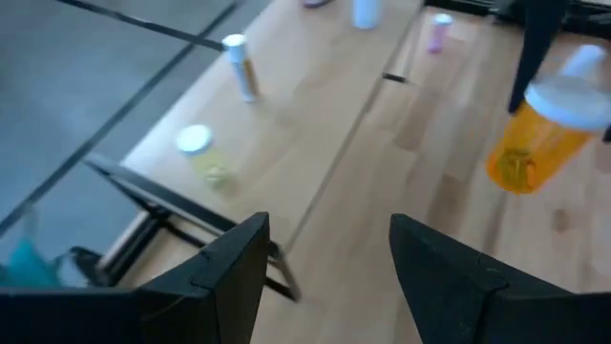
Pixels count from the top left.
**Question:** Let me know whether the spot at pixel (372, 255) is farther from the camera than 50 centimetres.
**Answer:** no

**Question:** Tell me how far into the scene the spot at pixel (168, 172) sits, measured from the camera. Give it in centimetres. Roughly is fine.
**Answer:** around 30 centimetres

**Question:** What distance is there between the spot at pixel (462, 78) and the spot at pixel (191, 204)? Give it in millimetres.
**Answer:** around 501 millimetres

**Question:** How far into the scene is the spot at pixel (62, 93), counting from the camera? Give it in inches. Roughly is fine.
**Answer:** around 74 inches

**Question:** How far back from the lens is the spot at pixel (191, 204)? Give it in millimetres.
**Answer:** around 242 millimetres

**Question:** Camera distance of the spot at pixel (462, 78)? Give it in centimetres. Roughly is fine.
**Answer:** around 53 centimetres

